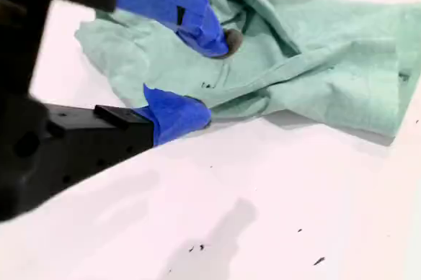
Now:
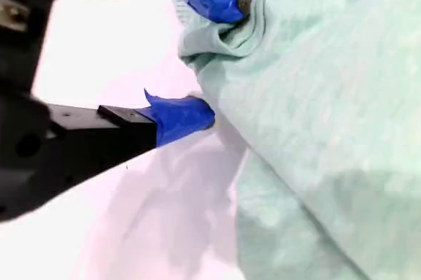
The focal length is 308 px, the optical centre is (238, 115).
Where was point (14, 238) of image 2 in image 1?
out of view
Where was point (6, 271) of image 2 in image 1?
out of view
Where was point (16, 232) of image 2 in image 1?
out of view
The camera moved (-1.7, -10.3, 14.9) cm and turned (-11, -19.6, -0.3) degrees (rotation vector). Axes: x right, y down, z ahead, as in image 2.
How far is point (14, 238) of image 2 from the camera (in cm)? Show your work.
Same point in image 1: out of view, so can't triangulate
Depth ≈ 24.9 cm
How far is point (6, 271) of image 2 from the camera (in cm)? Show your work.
Same point in image 1: out of view, so can't triangulate
Depth ≈ 24.3 cm
